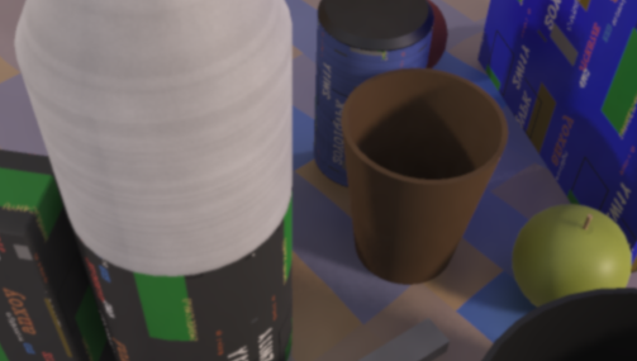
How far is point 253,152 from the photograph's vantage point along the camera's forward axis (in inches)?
10.45

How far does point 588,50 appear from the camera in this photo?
18.58 inches

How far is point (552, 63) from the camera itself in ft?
1.684

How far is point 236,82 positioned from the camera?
0.241 m

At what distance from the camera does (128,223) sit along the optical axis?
0.893 ft

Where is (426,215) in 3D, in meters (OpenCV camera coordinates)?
(0.055, 0.018, 0.417)

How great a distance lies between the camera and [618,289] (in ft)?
1.202

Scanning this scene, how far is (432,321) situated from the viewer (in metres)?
0.464

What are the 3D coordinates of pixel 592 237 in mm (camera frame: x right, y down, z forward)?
(146, 30, 432)

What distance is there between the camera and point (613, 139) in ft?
1.524
